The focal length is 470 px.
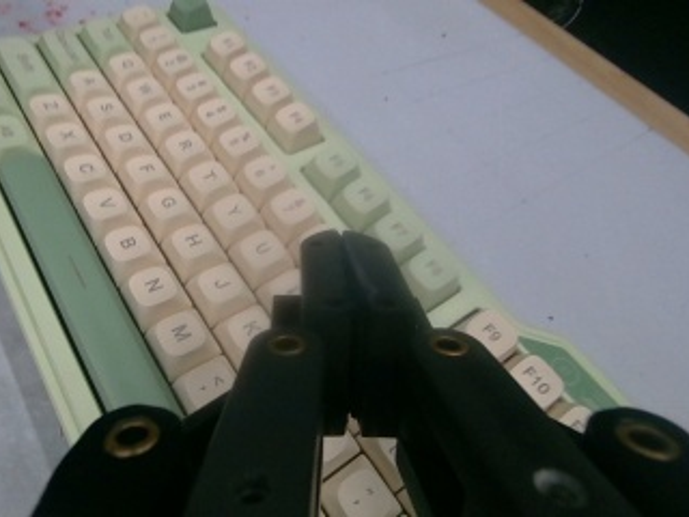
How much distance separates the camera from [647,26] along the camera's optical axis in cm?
150.9

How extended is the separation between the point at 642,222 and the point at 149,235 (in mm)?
264

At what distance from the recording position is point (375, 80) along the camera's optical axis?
0.295 metres

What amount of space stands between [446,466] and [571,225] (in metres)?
0.228

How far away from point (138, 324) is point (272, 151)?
0.293 ft

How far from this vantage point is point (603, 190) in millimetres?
286

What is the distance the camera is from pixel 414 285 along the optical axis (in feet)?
0.539

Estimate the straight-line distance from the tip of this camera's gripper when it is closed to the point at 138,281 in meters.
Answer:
0.070

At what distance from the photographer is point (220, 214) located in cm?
16.4

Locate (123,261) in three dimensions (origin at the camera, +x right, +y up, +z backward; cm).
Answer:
(-7.1, -0.1, -14.5)

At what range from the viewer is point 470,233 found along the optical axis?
0.776 ft

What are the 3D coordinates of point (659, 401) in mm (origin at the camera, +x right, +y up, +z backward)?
(132, -60, -208)

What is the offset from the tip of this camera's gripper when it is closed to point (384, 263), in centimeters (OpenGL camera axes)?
(0.9, 0.5, 1.6)

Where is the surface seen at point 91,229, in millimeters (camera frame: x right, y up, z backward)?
(-86, 10, -152)

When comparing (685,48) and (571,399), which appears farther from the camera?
(685,48)

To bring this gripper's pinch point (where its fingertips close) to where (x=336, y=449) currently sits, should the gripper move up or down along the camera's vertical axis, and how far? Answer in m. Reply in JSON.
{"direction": "down", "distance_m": 0.046}

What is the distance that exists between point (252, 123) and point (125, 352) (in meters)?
0.111

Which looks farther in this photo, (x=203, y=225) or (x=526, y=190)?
(x=526, y=190)

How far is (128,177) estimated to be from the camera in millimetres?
166

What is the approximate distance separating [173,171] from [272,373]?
0.134 metres

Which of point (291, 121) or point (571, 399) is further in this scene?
point (291, 121)

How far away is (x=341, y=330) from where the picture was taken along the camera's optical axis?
0.267 feet

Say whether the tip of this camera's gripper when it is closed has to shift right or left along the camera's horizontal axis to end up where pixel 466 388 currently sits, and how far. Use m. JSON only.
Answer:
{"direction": "right", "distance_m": 0.018}

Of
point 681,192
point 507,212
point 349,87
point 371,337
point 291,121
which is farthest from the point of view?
point 681,192

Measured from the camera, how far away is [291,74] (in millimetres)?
277

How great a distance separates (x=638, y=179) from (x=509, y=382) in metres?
0.289

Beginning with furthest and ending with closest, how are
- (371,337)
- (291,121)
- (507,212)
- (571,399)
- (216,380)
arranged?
(507,212) > (291,121) > (571,399) > (216,380) > (371,337)
